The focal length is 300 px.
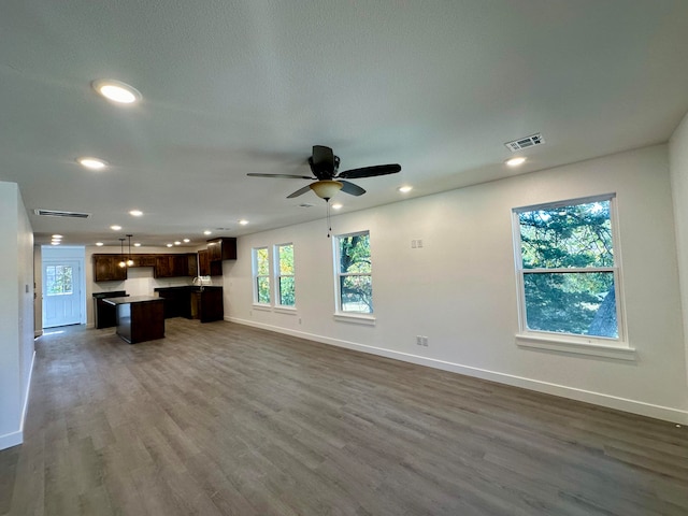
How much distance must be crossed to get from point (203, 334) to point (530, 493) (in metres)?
6.78

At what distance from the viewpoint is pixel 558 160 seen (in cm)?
299

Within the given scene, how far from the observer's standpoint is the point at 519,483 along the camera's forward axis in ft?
6.52

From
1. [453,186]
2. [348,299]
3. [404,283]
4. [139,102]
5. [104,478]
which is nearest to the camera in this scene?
[139,102]

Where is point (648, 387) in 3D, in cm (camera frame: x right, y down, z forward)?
(281, 120, 273)

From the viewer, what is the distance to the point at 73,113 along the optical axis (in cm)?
175

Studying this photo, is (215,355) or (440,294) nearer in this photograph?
(440,294)

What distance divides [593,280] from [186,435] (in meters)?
4.30

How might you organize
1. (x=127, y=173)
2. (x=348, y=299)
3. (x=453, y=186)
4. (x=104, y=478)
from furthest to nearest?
1. (x=348, y=299)
2. (x=453, y=186)
3. (x=127, y=173)
4. (x=104, y=478)

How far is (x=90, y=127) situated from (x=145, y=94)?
66cm

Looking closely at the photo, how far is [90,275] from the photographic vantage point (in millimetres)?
9070

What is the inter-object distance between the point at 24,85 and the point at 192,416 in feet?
9.70

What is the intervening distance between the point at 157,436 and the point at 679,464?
13.5 ft

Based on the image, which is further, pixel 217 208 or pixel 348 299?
pixel 348 299

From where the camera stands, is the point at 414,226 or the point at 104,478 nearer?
the point at 104,478

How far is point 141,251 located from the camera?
9883mm

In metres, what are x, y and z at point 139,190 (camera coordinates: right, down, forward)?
(-2.36, -0.77, 3.40)

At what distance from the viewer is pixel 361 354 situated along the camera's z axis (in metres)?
5.02

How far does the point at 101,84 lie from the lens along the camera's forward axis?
4.91 feet

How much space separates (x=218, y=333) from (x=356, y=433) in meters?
5.34

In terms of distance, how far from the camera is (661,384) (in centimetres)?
268

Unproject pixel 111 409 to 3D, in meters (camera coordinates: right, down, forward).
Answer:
(-2.57, 1.67, 3.27)

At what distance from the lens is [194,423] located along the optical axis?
9.61ft
